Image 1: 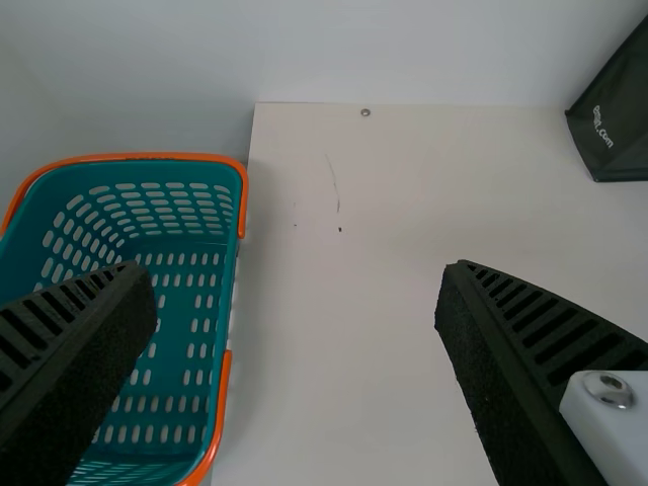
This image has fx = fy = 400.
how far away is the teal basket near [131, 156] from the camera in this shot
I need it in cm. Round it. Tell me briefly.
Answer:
51 cm from the camera.
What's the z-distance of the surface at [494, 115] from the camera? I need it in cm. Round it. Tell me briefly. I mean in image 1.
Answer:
Around 60 cm.
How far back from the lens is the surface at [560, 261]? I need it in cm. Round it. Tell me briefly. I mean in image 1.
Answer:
Somewhere near 49 cm.
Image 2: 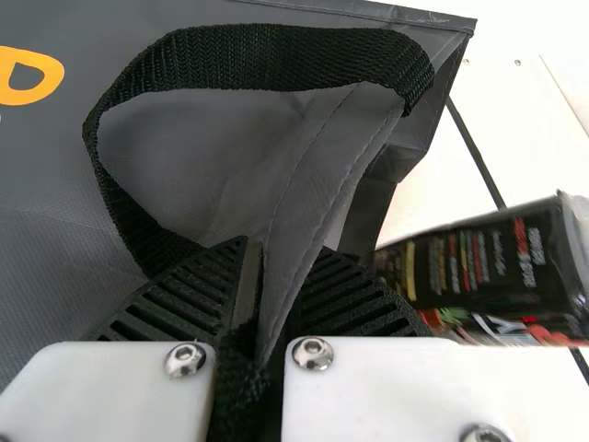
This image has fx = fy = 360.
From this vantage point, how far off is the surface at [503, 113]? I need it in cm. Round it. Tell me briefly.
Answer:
58 cm.
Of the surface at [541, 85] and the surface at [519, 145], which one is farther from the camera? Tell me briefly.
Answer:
Probably the surface at [541, 85].
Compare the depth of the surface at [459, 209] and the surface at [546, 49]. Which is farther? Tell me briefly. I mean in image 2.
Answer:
Farther: the surface at [546, 49]
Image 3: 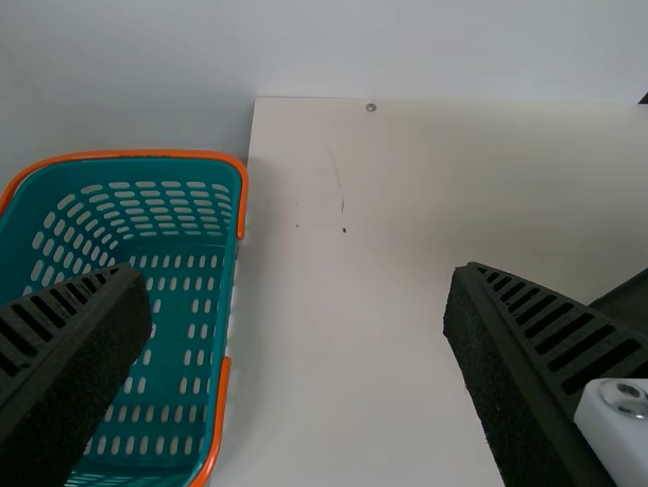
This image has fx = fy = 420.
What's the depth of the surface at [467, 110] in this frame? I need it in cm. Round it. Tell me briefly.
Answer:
The camera is 60 cm from the surface at [467, 110].
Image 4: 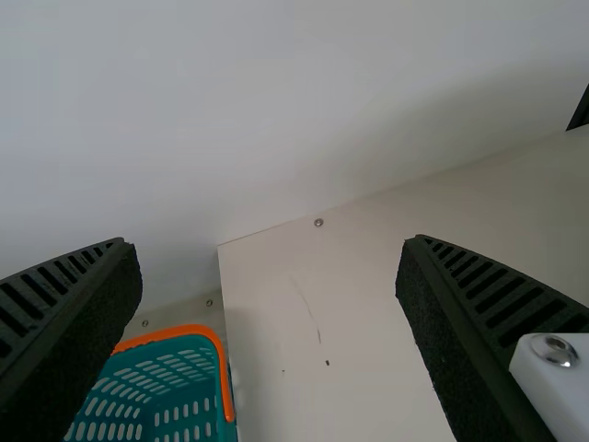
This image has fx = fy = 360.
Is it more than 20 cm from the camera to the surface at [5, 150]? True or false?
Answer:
True.
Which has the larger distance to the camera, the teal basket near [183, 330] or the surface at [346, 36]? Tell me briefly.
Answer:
It's the teal basket near [183, 330].
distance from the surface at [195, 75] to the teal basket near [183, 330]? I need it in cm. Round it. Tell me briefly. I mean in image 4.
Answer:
Roughly 32 cm.
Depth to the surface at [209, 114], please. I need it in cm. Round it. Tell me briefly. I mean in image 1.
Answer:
Its depth is about 63 cm.
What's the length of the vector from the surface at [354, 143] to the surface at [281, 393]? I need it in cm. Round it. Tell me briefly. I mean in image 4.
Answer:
I'd say 33 cm.
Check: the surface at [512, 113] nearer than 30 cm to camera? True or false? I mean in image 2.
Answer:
False.
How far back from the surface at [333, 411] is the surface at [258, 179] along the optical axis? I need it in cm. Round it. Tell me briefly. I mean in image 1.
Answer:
Around 14 cm deeper.
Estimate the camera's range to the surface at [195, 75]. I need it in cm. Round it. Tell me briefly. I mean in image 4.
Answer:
The surface at [195, 75] sits about 36 cm away.
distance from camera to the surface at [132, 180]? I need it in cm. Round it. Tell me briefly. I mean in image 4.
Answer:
Estimated at 44 cm.
